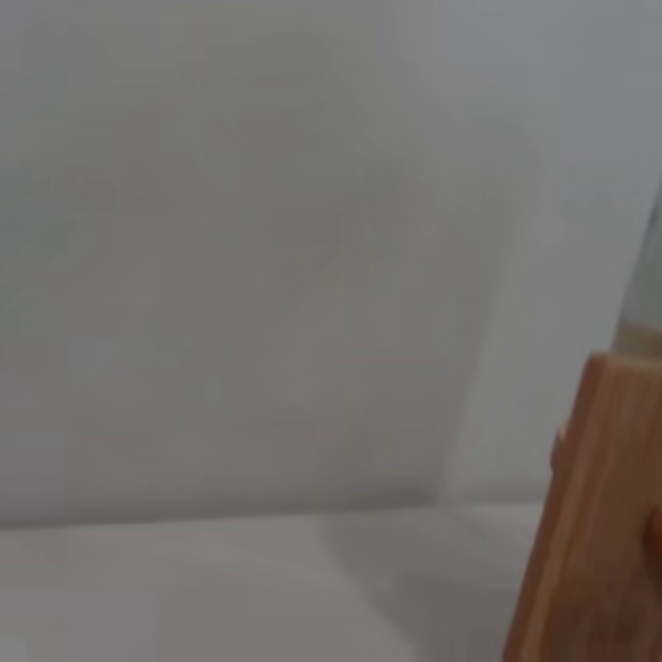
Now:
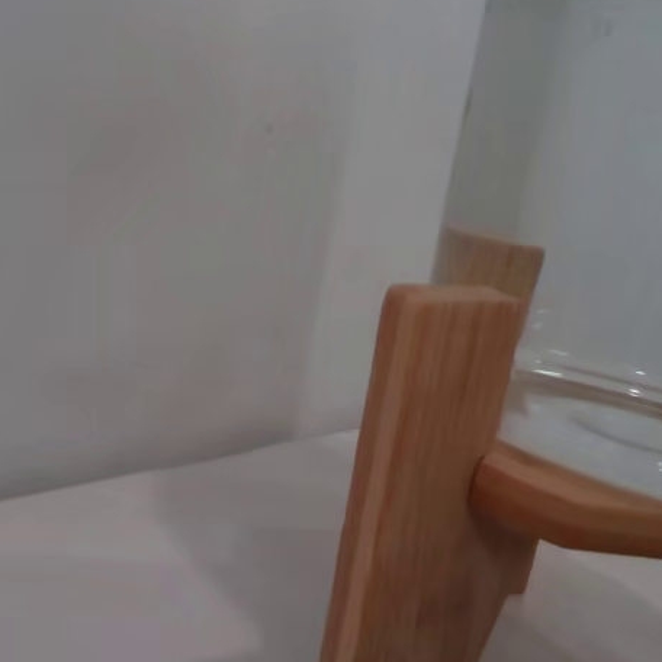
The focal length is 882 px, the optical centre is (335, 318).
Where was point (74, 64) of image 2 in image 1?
[307, 158]
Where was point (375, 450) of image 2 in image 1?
[570, 486]
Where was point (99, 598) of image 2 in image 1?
[286, 609]
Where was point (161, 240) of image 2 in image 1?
[353, 308]
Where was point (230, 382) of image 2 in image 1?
[391, 441]
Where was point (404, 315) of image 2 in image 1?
[606, 375]
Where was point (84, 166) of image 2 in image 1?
[302, 241]
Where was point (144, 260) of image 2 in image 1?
[336, 324]
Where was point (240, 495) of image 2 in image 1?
[397, 544]
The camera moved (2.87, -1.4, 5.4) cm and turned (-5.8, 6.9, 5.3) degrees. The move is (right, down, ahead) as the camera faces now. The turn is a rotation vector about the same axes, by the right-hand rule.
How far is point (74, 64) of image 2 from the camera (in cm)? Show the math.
Match in image 1: (307, 158)
Lens distortion: small
Without the rotation = (307, 158) rotated by (5.8, -6.9, -5.3) degrees = (178, 70)
Disparity in x = 178 − 74 = 104 px
Pixels from centre = 178 − 335 = -157 px
Depth = (focal length × move right − pixels from centre × move ahead) / disparity = (882 × 2.87 − (-157) × 5.4) / 104 = (2531.34 − (-847.8)) / 104 = 3379.14 / 104 = 32.5 cm
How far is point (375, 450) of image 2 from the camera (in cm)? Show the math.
Match in image 1: (570, 486)
Lens distortion: small
Without the rotation = (570, 486) rotated by (5.8, -6.9, -5.3) degrees = (467, 375)
Disparity in x = 467 − 375 = 92 px
Pixels from centre = 467 − 335 = 132 px
Depth = (focal length × move right − pixels from centre × move ahead) / disparity = (882 × 2.87 − 132 × 5.4) / 92 = (2531.34 − 712.8) / 92 = 1818.54 / 92 = 19.8 cm
